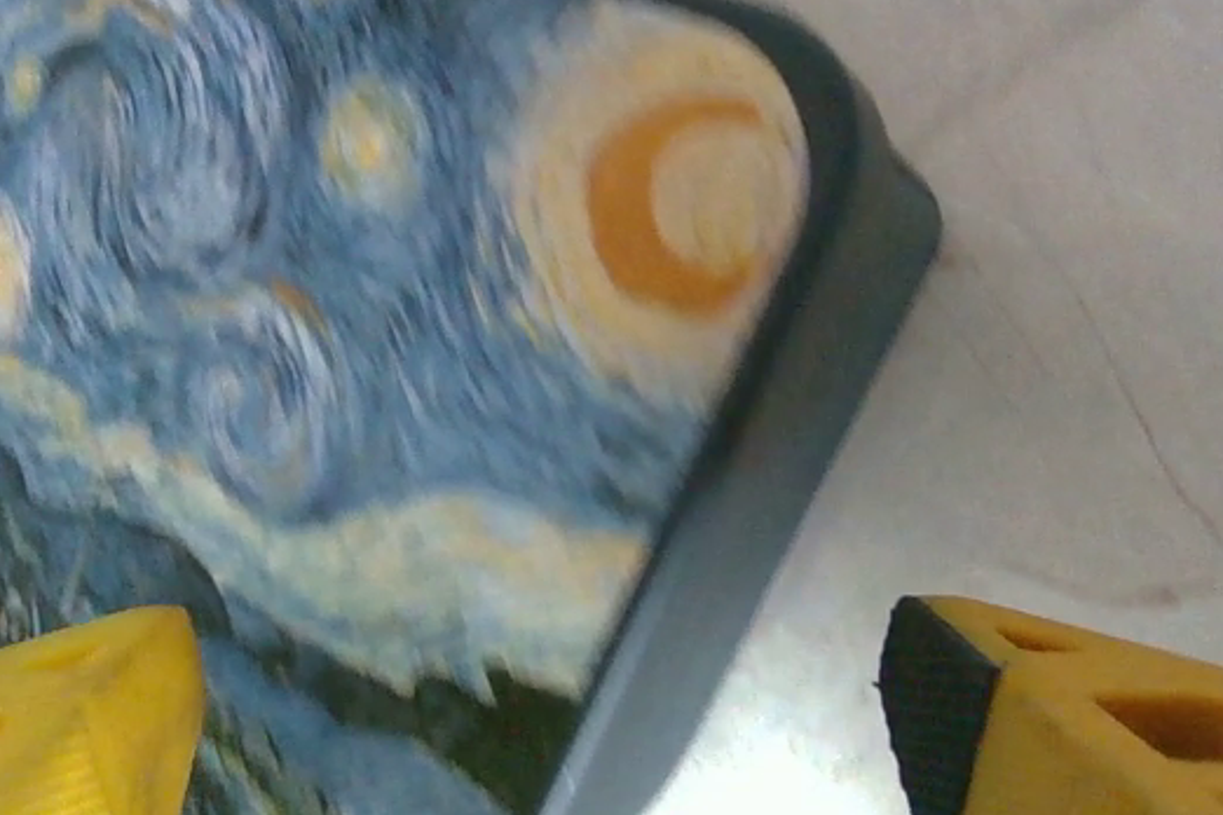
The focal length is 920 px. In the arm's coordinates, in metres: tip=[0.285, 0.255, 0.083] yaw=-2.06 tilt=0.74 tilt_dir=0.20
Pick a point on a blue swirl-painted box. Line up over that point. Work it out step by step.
Blue swirl-painted box: pixel (308, 258)
Where the gripper would land: (542, 654)
Error right in the picture ≈ -0.028 m
Error up in the picture ≈ 0.042 m
Picture right, in the arm's axes = (cos(yaw), sin(yaw)) = (cos(-2.06), sin(-2.06)) = (-0.470, -0.883)
Picture up, in the arm's axes = (-sin(yaw), cos(yaw)) = (0.883, -0.470)
Move = error right × picture right + error up × picture up = -0.028 × (-0.470, -0.883) + 0.042 × (0.883, -0.470) = (0.050, 0.005) m
Goal = tip + move = (0.285, 0.255) + (0.050, 0.005) = (0.335, 0.260) m
Length of the move = √(0.050² + 0.005²) = 0.050 m
Lined up to begin with (within 0.02 m)? 0.050 ≥ 0.02, so no
